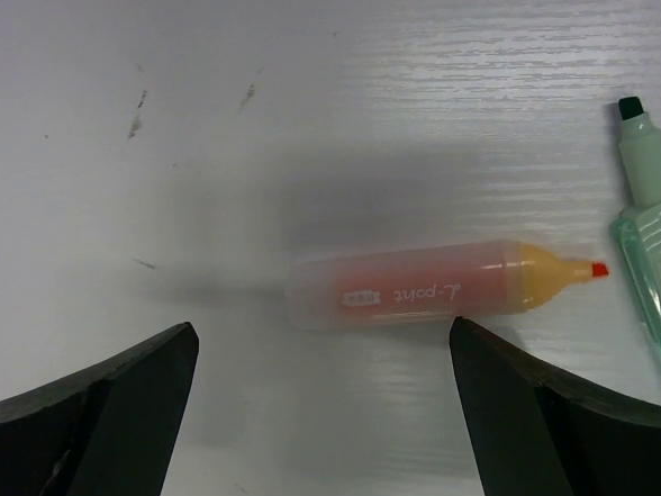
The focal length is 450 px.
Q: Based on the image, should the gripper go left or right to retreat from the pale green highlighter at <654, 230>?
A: left
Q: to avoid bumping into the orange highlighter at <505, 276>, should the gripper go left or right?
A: left
